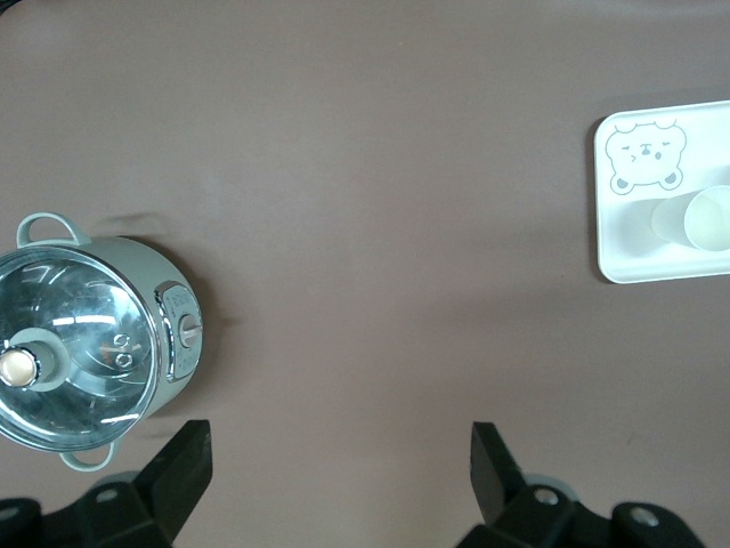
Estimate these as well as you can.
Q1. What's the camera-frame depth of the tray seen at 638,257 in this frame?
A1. 588 millimeters

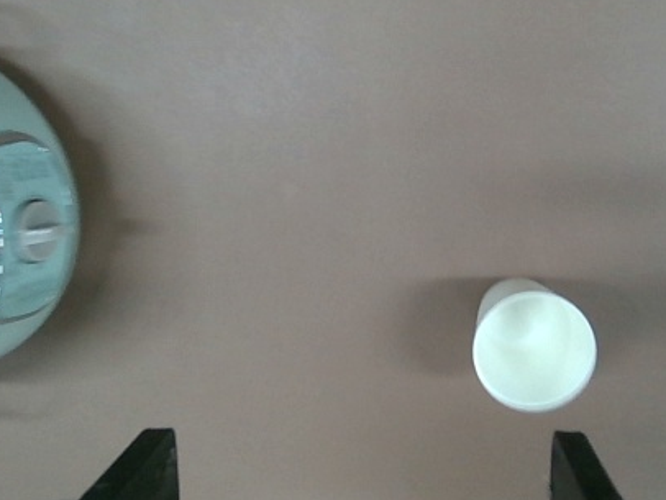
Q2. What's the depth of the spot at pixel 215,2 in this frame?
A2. 461 millimeters

